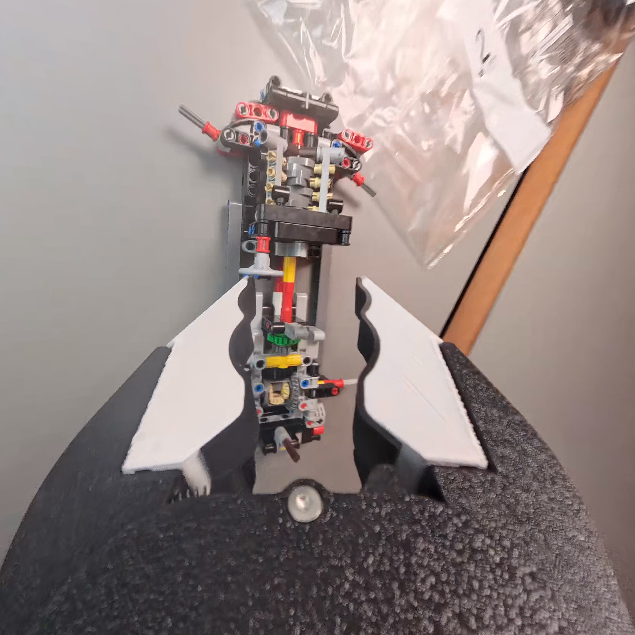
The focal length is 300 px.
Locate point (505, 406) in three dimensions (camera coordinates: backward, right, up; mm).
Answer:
(-76, 46, -22)

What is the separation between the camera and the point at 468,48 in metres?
0.214

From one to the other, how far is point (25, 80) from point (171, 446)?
0.635ft

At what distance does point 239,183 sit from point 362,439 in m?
0.172

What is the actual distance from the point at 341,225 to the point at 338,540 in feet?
0.496

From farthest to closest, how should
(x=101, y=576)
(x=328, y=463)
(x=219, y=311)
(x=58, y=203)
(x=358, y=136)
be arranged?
(x=328, y=463) > (x=358, y=136) > (x=58, y=203) > (x=219, y=311) > (x=101, y=576)

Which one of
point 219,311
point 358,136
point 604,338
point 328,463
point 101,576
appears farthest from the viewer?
point 604,338

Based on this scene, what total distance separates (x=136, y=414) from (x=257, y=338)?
11.8cm

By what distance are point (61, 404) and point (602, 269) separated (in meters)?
0.485

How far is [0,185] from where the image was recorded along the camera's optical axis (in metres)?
0.142

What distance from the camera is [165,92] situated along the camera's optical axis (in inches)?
6.39

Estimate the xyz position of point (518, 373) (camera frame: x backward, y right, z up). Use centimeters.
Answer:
(-30.1, 19.4, -5.4)

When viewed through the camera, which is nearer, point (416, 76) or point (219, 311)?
point (219, 311)

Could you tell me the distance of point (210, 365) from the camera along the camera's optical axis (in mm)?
85

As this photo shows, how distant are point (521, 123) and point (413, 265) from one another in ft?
0.475

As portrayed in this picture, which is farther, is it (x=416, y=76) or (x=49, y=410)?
(x=416, y=76)

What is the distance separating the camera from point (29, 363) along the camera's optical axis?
0.527 ft

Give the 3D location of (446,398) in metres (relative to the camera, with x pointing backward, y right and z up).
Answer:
(-0.078, 0.032, -0.020)

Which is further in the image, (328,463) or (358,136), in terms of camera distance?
(328,463)

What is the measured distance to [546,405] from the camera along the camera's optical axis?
1.101 feet

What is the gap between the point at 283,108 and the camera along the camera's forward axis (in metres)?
0.166

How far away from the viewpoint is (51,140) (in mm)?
146

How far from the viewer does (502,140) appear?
0.818 ft
